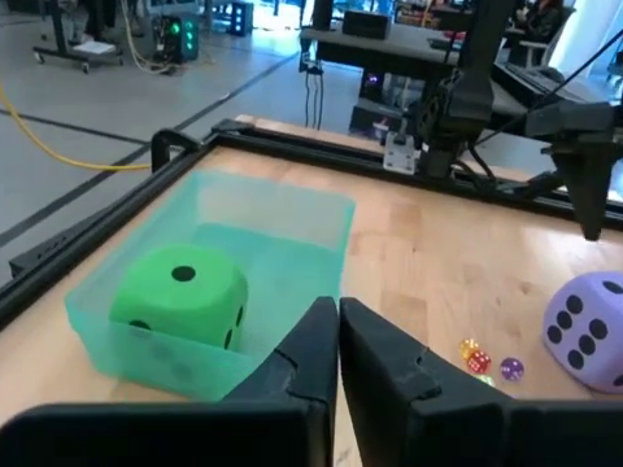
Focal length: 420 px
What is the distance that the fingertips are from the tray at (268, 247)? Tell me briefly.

The tray at (268, 247) lies roughly 368 mm from the fingertips.

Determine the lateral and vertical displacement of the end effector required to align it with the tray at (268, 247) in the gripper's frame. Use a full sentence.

It's 45 mm to the left and 117 mm down in the gripper's frame.

